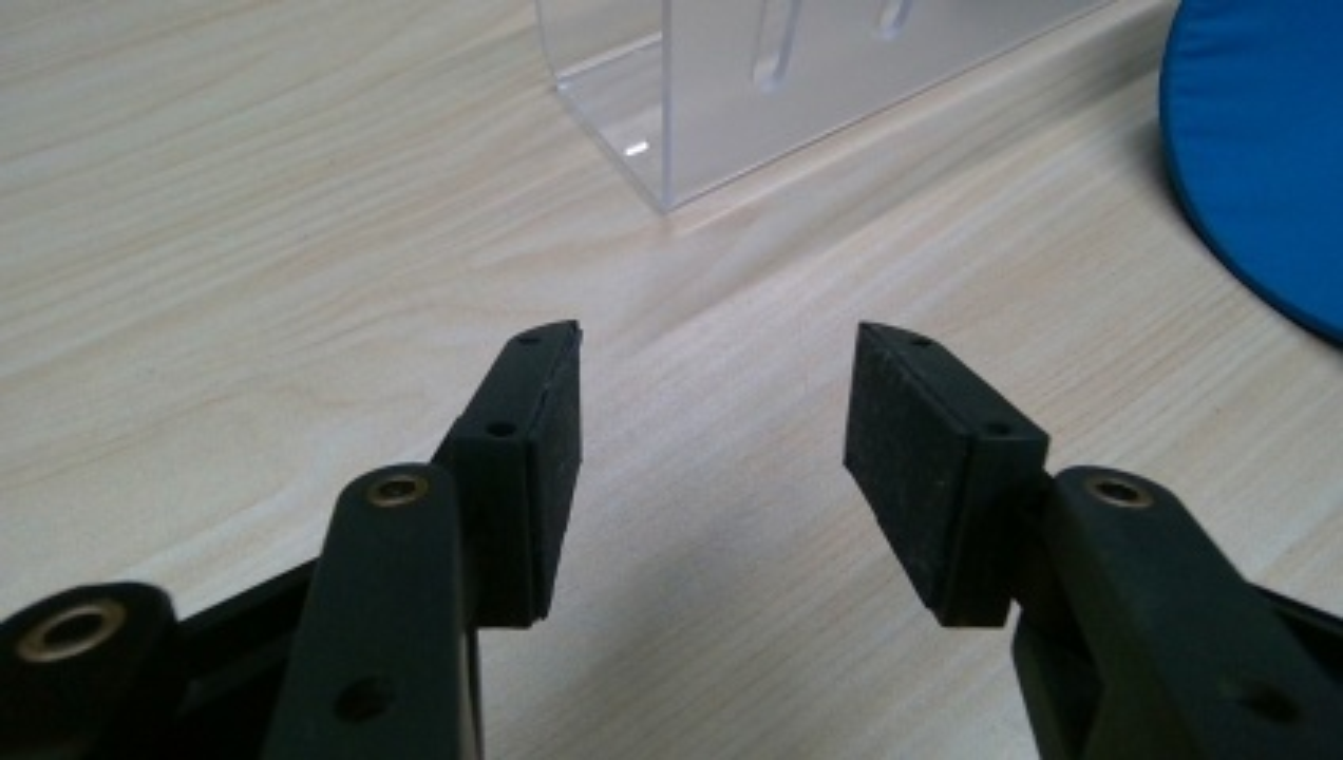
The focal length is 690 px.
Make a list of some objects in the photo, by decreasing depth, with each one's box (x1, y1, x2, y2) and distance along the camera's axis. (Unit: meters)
1. blue round mat: [1159, 0, 1343, 345], 0.183 m
2. clear acrylic holder: [535, 0, 1109, 212], 0.150 m

